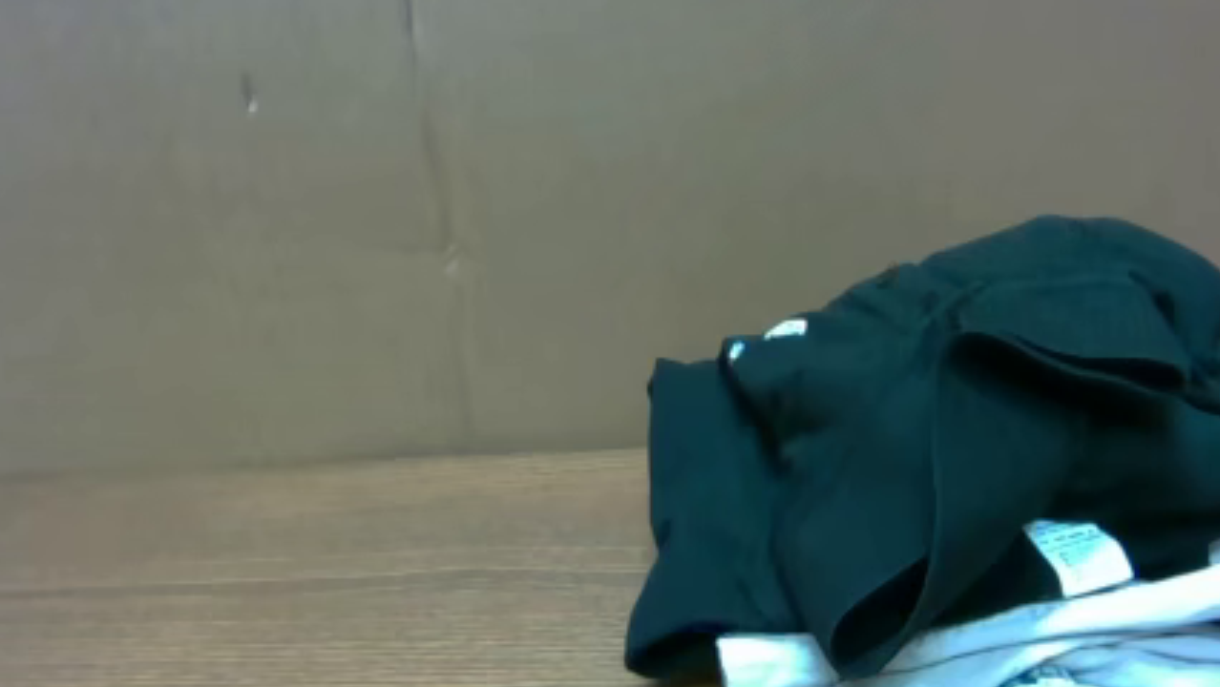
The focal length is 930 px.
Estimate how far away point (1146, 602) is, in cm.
30.4
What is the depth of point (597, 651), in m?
0.43
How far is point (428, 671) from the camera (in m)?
0.43
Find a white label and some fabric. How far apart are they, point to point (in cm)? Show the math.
White label: at (1078, 545), depth ≈ 31.6 cm
Fabric: at (1015, 387), depth ≈ 29.6 cm
Gap across the image ≈ 6.1 cm
Depth gap = 31.6 - 29.6 = 2.0 cm
Distance = sqrt(gap across the image^2 + depth gap^2) = sqrt(6.1^2 + 2.0^2) = 6.4 cm
